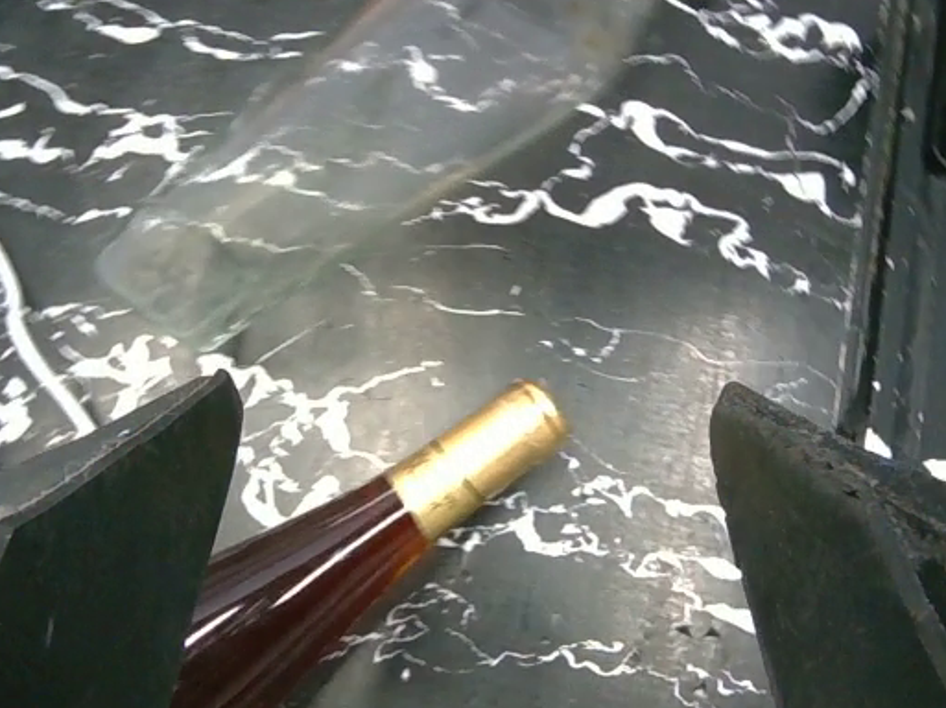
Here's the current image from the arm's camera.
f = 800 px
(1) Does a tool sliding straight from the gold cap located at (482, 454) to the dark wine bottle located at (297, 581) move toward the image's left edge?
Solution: Yes.
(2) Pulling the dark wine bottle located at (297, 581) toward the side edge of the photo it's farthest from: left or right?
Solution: Right.
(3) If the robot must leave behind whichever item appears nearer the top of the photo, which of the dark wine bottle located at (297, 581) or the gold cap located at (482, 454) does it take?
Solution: The dark wine bottle.
